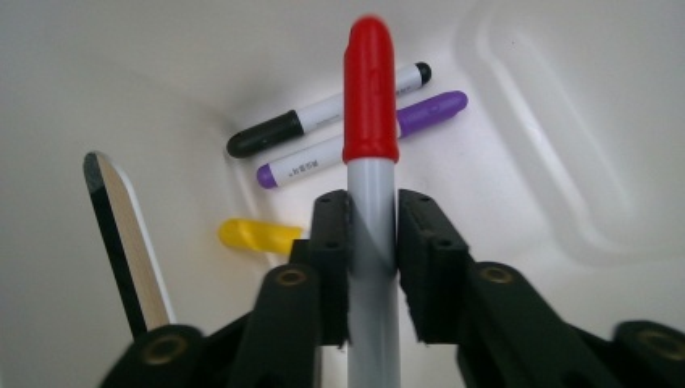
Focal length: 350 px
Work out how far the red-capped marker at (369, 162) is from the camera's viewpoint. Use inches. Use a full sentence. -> The distance between the lens and the red-capped marker at (369, 162) is 3.9 in.
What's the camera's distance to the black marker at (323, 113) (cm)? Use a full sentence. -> The z-distance from the camera to the black marker at (323, 113) is 21.1 cm.
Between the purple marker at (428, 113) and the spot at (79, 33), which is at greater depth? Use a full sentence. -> As for the purple marker at (428, 113) and the spot at (79, 33), the farther away is the purple marker at (428, 113).
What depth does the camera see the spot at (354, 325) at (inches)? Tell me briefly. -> The spot at (354, 325) sits 3.6 in from the camera.
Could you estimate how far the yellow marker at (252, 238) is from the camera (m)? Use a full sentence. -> Looking through the camera, the yellow marker at (252, 238) is about 0.190 m away.
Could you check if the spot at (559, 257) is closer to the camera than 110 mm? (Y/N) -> N
